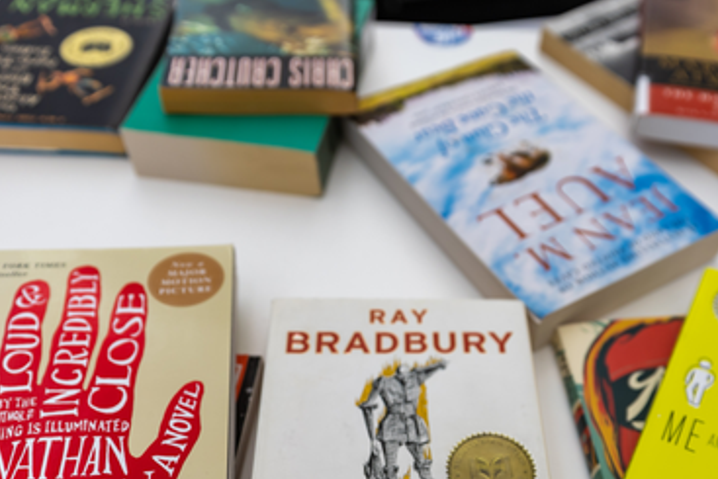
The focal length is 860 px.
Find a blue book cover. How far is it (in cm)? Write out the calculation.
Pixel: (533, 178)
Edge pixels: (372, 96), (673, 253)
Size in the image = √((673 − 372)² + (253 − 96)²) = 339 px
Real size ≈ 20.5 cm
Distance from the camera = focal length × real size ÷ size in the image = 860 × 20.5 ÷ 339 = 52.0 cm
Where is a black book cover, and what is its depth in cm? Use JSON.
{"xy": [59, 49], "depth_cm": 57.3}
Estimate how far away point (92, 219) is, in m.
0.532
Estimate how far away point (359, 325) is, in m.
0.438
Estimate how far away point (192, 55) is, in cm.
53.2
